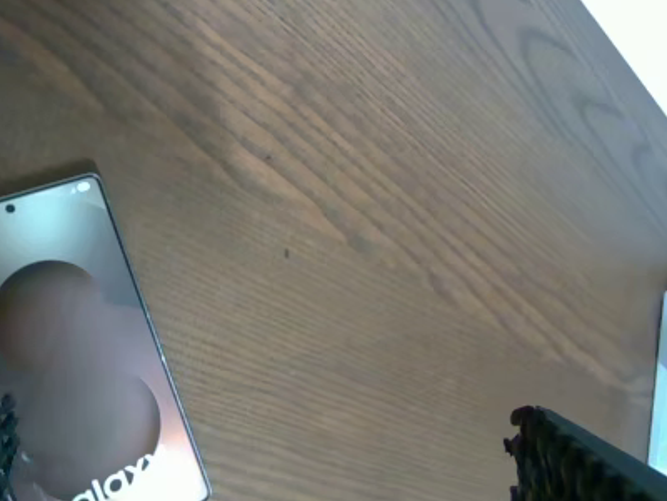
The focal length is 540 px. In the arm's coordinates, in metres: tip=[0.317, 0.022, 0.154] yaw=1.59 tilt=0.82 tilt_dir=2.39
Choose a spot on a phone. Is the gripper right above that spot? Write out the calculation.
Phone: at (19, 263)
Spot straight below the gripper: (43, 356)
Gap right in the image ≈ -0.012 m
Gap up in the image ≈ 0.037 m
Image right, in the arm's axes = (cos(yaw), sin(yaw)) = (cos(1.59), sin(1.59)) = (-0.019, 1.000)
Image up, in the arm's axes = (-sin(yaw), cos(yaw)) = (-1.000, -0.019)
Move = gap right × image right + gap up × image up = -0.012 × (-0.019, 1.000) + 0.037 × (-1.000, -0.019) = (-0.037, -0.013) m
Target = tip + move = (0.317, 0.022) + (-0.037, -0.013) = (0.280, 0.009) m
Distance to move = √((-0.037)² + (-0.013)²) = 0.039 m
Lined up (within 0.02 m)? 0.039 ≥ 0.02, so no
